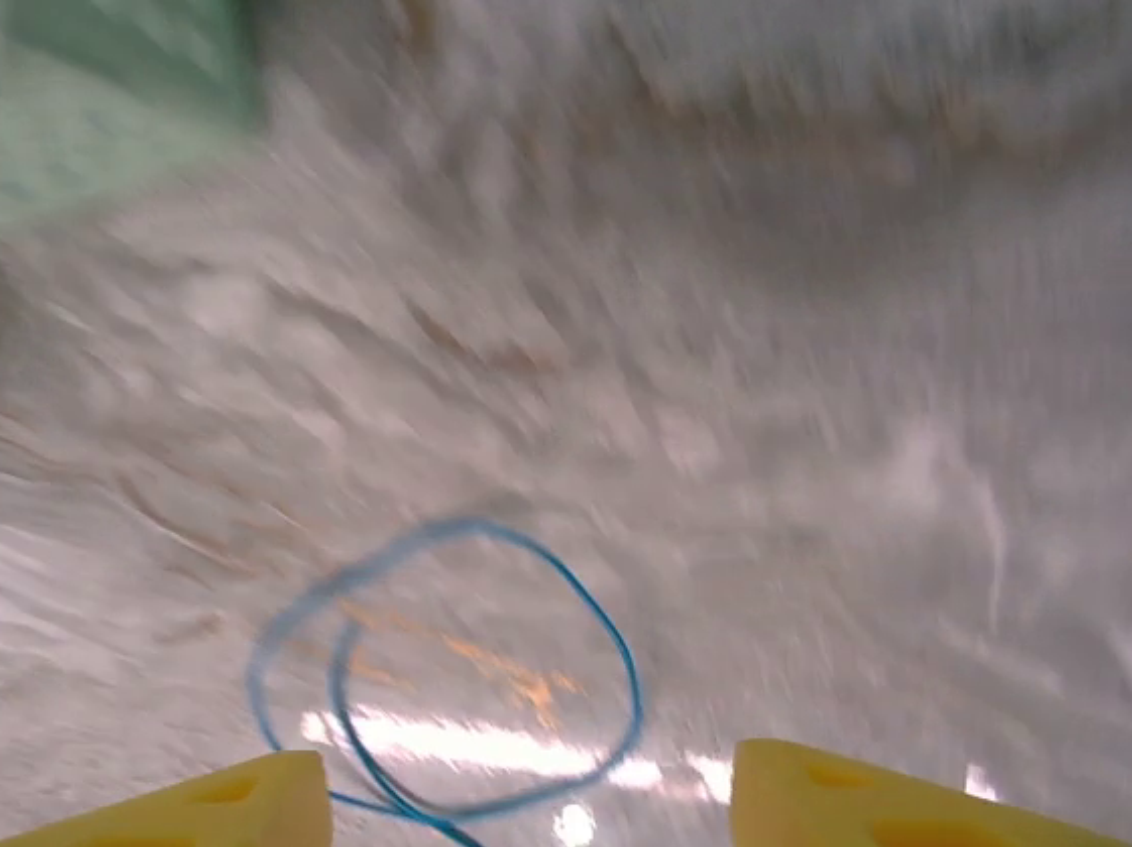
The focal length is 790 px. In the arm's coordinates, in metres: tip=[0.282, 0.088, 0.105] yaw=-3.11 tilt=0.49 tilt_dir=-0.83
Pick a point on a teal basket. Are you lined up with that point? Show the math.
Teal basket: at (85, 99)
Going straight down, the gripper lands at: (657, 608)
Error right in the image ≈ -0.096 m
Error up in the image ≈ 0.105 m
Image right, in the arm's axes = (cos(yaw), sin(yaw)) = (cos(-3.11), sin(-3.11)) = (-1.000, -0.032)
Image up, in the arm's axes = (-sin(yaw), cos(yaw)) = (0.032, -1.000)
Move = error right * image right + error up * image up = -0.096 * (-1.000, -0.032) + 0.105 * (0.032, -1.000) = (0.099, -0.102) m
New position = tip + move = (0.282, 0.088) + (0.099, -0.102) = (0.381, -0.014) m
Distance to move = sqrt(0.099^2 + (-0.102)^2) = 0.142 m
Lined up (within 0.02 m)? 0.142 >= 0.02, so no
